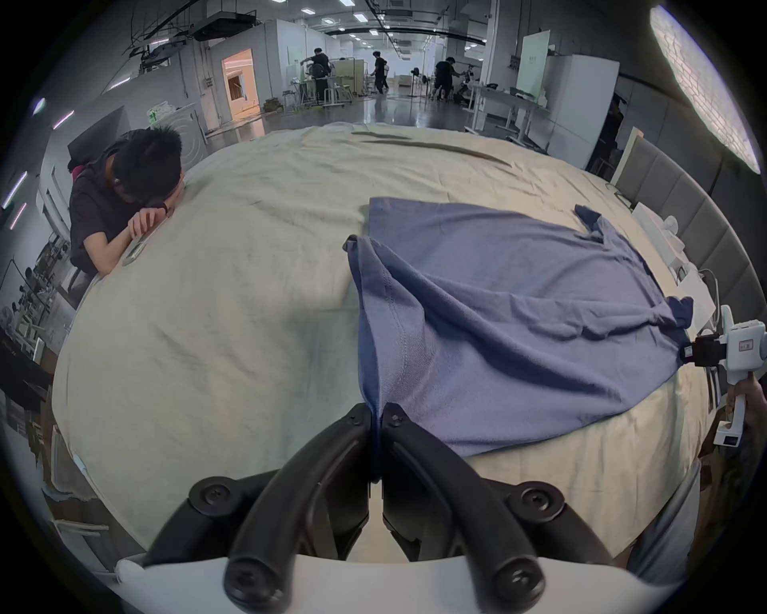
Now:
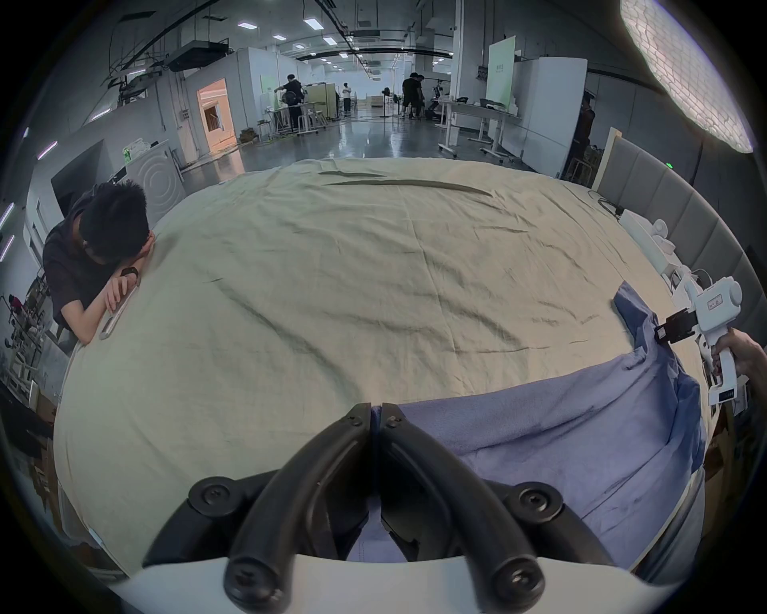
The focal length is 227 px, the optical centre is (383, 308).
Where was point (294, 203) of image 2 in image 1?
[330, 152]
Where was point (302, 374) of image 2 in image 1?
[336, 265]
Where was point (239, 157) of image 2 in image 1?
[261, 126]
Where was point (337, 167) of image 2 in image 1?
[369, 130]
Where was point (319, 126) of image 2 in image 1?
[345, 100]
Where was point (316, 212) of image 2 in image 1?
[351, 159]
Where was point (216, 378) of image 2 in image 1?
[250, 271]
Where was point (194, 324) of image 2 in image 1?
[231, 234]
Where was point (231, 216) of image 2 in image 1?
[268, 161]
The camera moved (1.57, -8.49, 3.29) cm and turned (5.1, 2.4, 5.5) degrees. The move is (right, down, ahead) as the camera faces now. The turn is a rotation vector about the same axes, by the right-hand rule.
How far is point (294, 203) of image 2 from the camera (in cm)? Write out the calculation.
In image 1: (330, 152)
Lens distortion: too large to triangulate
Estimated depth ≈ 44.4 cm
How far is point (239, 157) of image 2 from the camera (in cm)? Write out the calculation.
In image 1: (261, 126)
Lens distortion: too large to triangulate
Estimated depth ≈ 326.4 cm
